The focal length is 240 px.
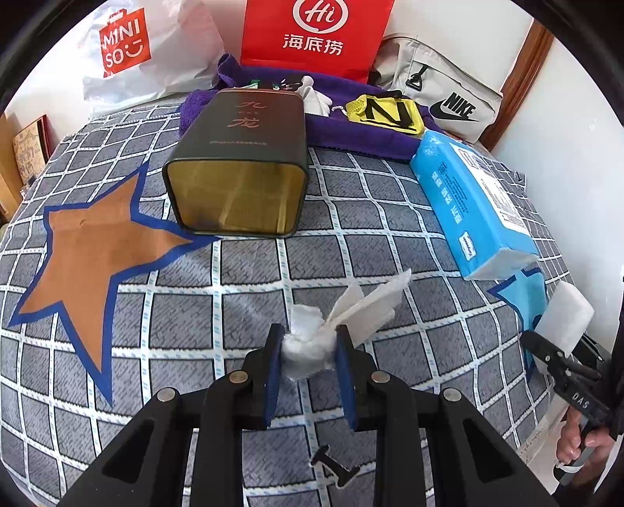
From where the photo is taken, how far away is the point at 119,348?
99 mm

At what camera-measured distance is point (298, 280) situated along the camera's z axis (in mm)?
146

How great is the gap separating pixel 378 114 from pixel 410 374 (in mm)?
305

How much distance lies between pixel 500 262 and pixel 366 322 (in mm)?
134

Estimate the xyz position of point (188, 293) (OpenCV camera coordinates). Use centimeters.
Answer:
(-6.9, 1.3, 12.6)

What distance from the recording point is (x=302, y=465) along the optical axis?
0.306ft

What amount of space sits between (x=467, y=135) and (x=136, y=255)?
627 millimetres

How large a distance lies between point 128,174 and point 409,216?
262mm

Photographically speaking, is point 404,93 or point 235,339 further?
point 404,93

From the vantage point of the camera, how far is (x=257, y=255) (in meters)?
0.149

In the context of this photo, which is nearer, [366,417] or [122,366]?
[366,417]

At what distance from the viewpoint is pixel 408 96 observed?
334mm

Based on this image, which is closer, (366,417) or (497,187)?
(366,417)

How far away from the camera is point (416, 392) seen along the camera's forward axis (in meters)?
0.071

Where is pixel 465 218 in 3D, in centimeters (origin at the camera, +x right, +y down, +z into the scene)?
(13.4, -4.5, 16.9)

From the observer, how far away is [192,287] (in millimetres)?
129

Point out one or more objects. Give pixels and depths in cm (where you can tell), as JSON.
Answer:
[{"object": "sponge", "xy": [568, 316]}, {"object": "yellow pouch", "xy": [386, 113], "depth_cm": 26.2}, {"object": "checked bedspread", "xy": [234, 296], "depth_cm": 13.2}, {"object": "crumpled white tissue", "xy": [367, 308], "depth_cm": 12.7}, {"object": "purple towel", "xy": [351, 132], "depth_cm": 20.8}, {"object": "dark green tin", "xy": [242, 156], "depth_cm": 10.4}]

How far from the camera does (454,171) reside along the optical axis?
0.576 ft
